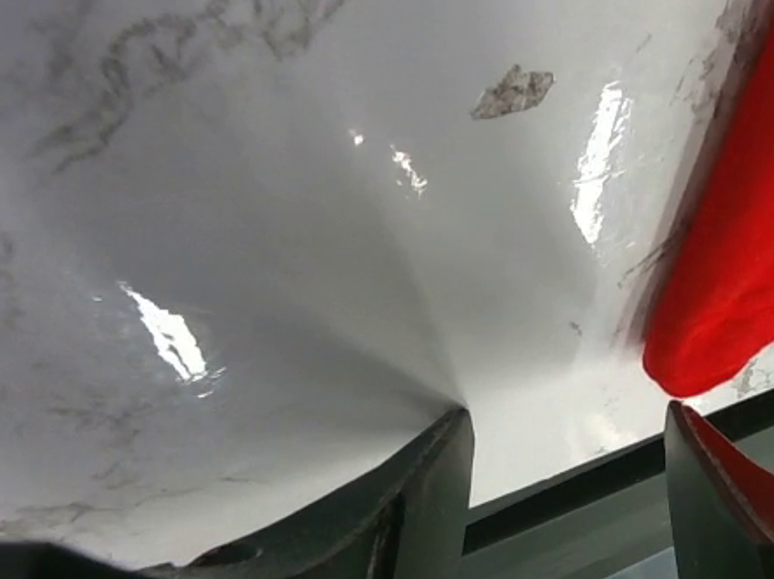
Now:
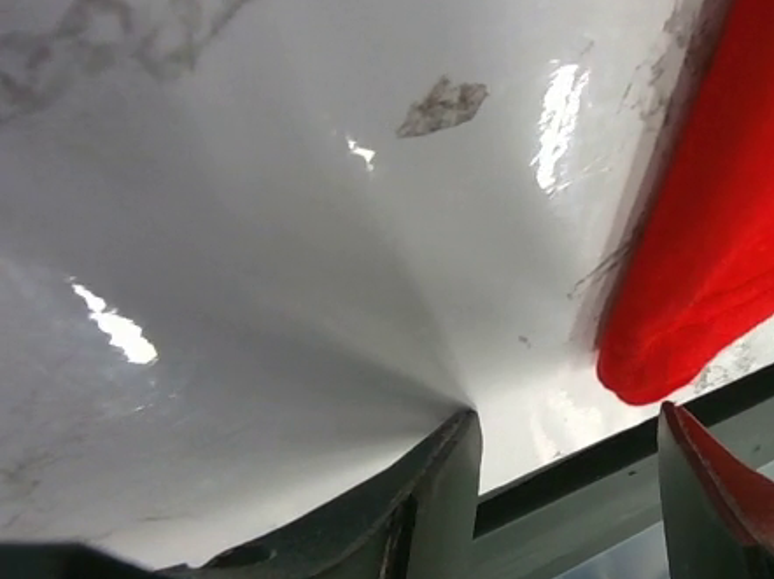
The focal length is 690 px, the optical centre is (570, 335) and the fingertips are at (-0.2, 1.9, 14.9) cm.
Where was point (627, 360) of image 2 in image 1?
[672, 350]
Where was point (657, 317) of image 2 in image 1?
[702, 308]
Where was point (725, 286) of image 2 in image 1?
[769, 281]
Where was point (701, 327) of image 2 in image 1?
[744, 322]
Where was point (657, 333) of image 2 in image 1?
[701, 324]
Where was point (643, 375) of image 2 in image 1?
[687, 367]
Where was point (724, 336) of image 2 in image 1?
[767, 333]
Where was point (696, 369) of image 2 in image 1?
[738, 365]
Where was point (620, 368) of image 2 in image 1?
[665, 358]
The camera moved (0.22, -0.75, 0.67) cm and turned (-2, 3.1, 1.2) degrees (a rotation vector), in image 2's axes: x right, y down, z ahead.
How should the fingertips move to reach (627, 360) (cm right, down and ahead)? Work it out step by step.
Same point in image 1: (672, 350)
Lens distortion: small
Corrected for the turn = (672, 350) rotated by (2, -3.1, -1.2) degrees = (634, 324)
Disparity in y = 324 − 360 = -36 px
Pixels from centre = 324 − 335 = -11 px
Depth = (focal length × move down − pixels from centre × move ahead) / disparity = (690 × (-0.75) − (-11) × 0.67) / (-36) = (-517.5 − (-7.37)) / (-36) = -510.13 / (-36) = 14.2 cm
Right of the camera = (x − centre x) × depth / focal length = (627 − 570) × 14.2 / 690 = 1.2 cm
Down from the camera = (y − centre y) × depth / focal length = (360 − 335) × 14.2 / 690 = 0.5 cm
From the fingertips = (right, down, depth) − fingertips = (1.2, 0.5, 14.2) − (-0.2, 1.9, 14.9) = (1.4, -1.4, -0.7) cm
Is that point where the fingertips would close? maybe
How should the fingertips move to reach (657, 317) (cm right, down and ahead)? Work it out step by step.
Same point in image 1: (702, 308)
Lens distortion: small
Corrected for the turn = (702, 308) rotated by (2, -3.1, -1.2) degrees = (663, 282)
Disparity in y = 282 − 317 = -35 px
Pixels from centre = 282 − 335 = -53 px
Depth = (focal length × move down − pixels from centre × move ahead) / disparity = (690 × (-0.75) − (-53) × 0.67) / (-35) = (-517.5 − (-35.51)) / (-35) = -481.99 / (-35) = 13.8 cm
Right of the camera = (x − centre x) × depth / focal length = (657 − 570) × 13.8 / 690 = 1.7 cm
Down from the camera = (y − centre y) × depth / focal length = (317 − 335) × 13.8 / 690 = -0.4 cm
From the fingertips = (right, down, depth) − fingertips = (1.7, -0.4, 13.8) − (-0.2, 1.9, 14.9) = (1.9, -2.3, -1.1) cm
Is that point where the fingertips would close? no
